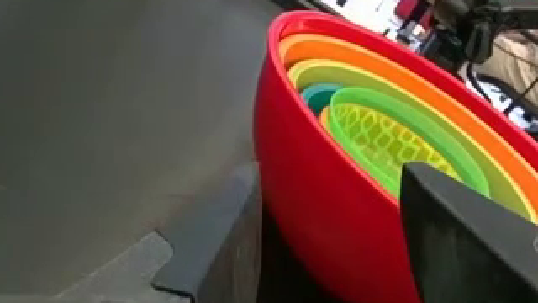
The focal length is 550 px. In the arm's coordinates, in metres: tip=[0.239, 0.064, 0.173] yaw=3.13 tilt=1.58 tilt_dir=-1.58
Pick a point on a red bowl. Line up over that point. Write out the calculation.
Red bowl: pixel (385, 199)
Spot straight below the gripper: below the picture
Offset right in the picture ≈ 0.063 m
Offset up in the picture ≈ 0.110 m
Picture right, in the arm's axes = (cos(yaw), sin(yaw)) = (cos(3.13), sin(3.13)) = (-1.000, 0.012)
Picture up, in the arm's axes = (-sin(yaw), cos(yaw)) = (-0.012, -1.000)
Move = offset right * picture right + offset up * picture up = 0.063 * (-1.000, 0.012) + 0.110 * (-0.012, -1.000) = (-0.064, -0.109) m
Target = tip + move = (0.239, 0.064) + (-0.064, -0.109) = (0.175, -0.045) m
Length of the move = sqrt((-0.064)^2 + (-0.109)^2) = 0.126 m
Lined up before moving (within 0.02 m)? 0.126 >= 0.02, so no
